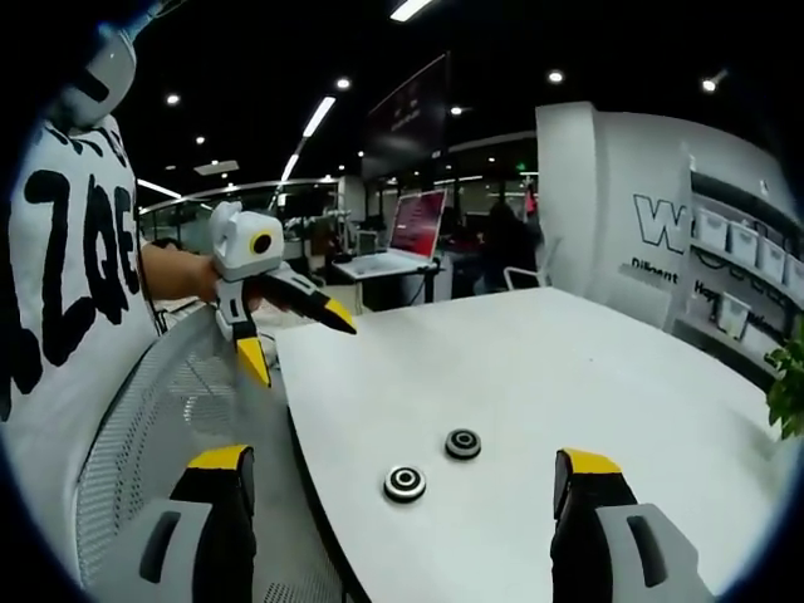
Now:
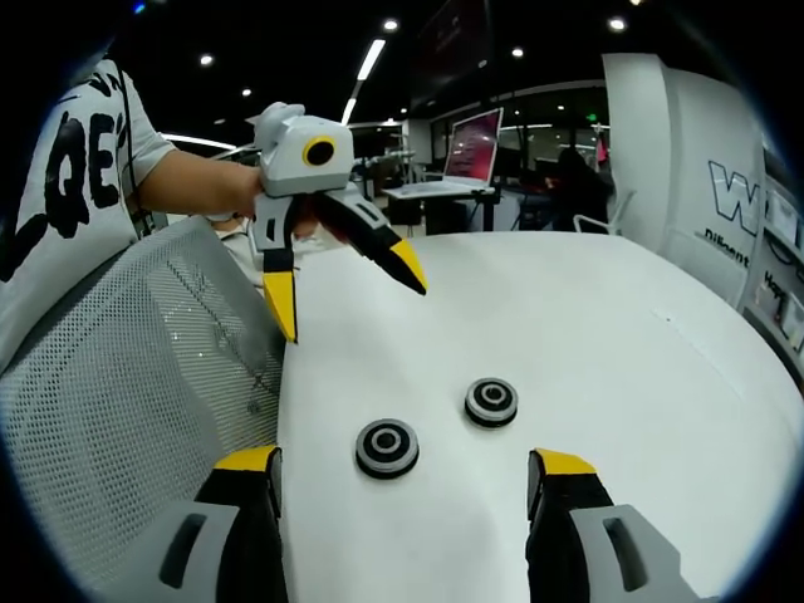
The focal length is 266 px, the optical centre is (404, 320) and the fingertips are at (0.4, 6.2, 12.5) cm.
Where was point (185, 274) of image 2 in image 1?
[201, 366]
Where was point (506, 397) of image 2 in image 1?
[473, 440]
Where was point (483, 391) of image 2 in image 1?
[457, 437]
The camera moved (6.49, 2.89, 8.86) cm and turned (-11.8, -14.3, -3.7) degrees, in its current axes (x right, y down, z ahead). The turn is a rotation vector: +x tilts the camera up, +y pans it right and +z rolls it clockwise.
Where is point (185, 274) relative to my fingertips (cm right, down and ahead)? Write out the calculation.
In image 1: (201, 366)
Lens distortion: too large to triangulate
Estimated depth ≈ 18.3 cm
Right of the camera ≈ -20.5 cm
Down from the camera ≈ -4.3 cm
Offset = (right, down, depth) − fingertips = (-20.5, -4.3, 18.3) − (0.4, 6.2, 12.5) = (-20.9, -10.5, 5.8) cm
If I closed now, would that point be between the fingertips? no
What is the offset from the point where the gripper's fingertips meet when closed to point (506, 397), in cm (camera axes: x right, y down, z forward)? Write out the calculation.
In image 1: (473, 440)
Lens distortion: small
Without the rotation = (473, 440) rotated by (11.8, 14.3, 3.7) degrees = (536, 393)
Disparity in x = 536 − 506 = 30 px
Pixels from centre = 536 − 404 = 132 px
Depth = (focal length × move right − pixels from centre × move ahead) ÷ disparity = (266 × 6.49 − 132 × 8.86) ÷ 30 = (1726.34 − 1169.52) ÷ 30 = 556.82 ÷ 30 = 18.6 cm
Right of the camera ≈ 7.8 cm
Down from the camera ≈ 5.9 cm
Offset = (right, down, depth) − fingertips = (7.8, 5.9, 18.6) − (0.4, 6.2, 12.5) = (7.4, -0.3, 6.1) cm
If I closed now, would that point be between the fingertips? no
